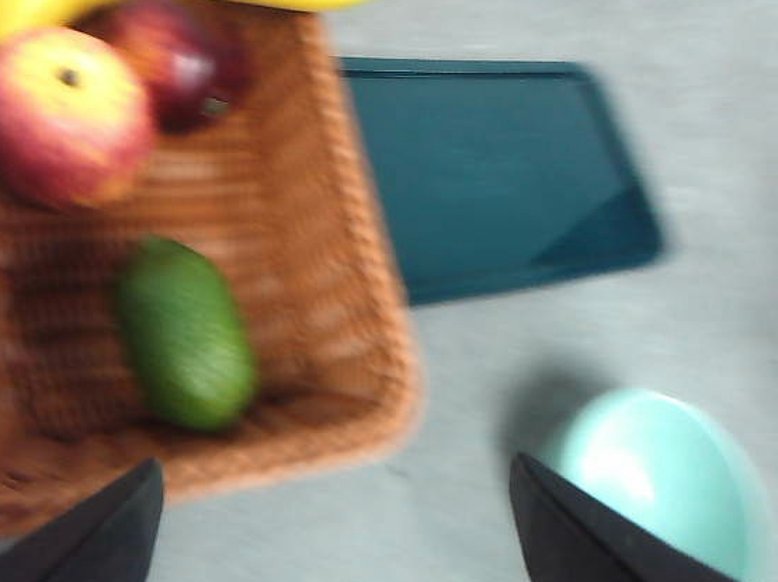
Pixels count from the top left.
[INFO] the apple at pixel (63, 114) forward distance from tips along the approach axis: 15.5cm
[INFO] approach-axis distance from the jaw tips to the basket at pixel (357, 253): 18.6cm
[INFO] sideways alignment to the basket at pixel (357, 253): 0.7cm right
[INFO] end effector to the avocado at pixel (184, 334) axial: 13.2cm
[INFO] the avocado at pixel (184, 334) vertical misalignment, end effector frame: 2.3cm down
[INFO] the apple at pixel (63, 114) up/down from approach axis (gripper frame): 6.0cm up
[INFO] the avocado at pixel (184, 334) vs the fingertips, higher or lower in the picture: higher
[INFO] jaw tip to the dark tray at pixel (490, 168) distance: 33.9cm
